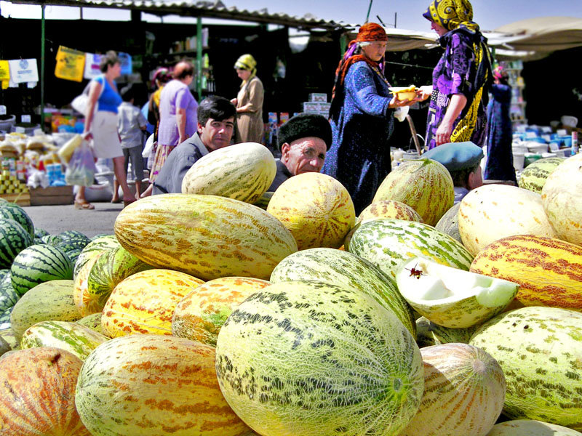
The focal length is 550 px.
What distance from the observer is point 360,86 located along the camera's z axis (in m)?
4.50

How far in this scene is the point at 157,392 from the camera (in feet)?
4.19

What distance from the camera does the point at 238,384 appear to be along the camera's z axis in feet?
3.94

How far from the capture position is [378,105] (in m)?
4.38

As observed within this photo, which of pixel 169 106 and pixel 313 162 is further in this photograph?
pixel 169 106

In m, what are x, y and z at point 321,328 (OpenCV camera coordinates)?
(0.06, 0.24, 1.19)

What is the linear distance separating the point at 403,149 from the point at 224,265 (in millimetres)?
10340

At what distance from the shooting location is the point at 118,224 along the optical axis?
188cm

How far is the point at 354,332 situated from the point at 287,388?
0.18 metres

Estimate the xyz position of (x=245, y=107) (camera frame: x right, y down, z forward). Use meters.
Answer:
(-0.69, -1.66, 8.34)

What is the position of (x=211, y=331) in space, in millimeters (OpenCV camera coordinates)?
(-216, 309, 1500)

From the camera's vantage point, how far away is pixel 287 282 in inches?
54.2

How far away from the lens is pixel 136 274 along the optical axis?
1.86 m

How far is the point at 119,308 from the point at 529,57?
12321 mm

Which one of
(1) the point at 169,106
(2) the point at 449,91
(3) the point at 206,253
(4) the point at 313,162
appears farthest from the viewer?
(1) the point at 169,106

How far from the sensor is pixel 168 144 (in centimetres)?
606

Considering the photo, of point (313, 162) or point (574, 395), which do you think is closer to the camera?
point (574, 395)

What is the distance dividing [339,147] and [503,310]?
10.8 ft

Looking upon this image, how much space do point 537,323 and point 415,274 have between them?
336mm

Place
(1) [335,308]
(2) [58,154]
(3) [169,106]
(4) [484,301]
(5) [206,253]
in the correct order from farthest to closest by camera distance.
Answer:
1. (3) [169,106]
2. (2) [58,154]
3. (5) [206,253]
4. (4) [484,301]
5. (1) [335,308]

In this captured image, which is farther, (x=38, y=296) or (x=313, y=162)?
(x=313, y=162)

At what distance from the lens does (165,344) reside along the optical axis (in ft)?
4.48

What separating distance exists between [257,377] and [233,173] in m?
1.07
